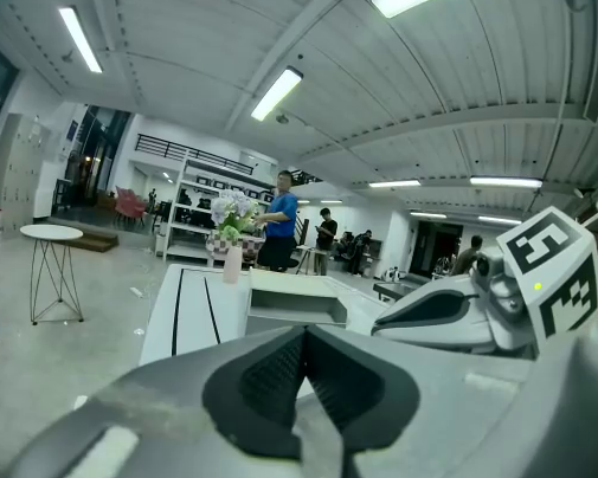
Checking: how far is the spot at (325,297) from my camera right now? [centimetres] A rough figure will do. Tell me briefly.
The spot at (325,297) is at a depth of 47 cm.
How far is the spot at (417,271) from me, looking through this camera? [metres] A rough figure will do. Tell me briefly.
The depth of the spot at (417,271) is 4.95 m.
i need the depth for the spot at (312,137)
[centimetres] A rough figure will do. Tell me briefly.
The spot at (312,137) is at a depth of 314 cm.
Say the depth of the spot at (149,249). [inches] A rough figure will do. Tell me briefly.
The spot at (149,249) has a depth from the camera of 112 in.
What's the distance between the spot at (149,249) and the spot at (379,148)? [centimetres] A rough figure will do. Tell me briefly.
The spot at (379,148) lies at a distance from the spot at (149,249) of about 474 cm.
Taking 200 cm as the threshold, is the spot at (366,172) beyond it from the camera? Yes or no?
Yes.
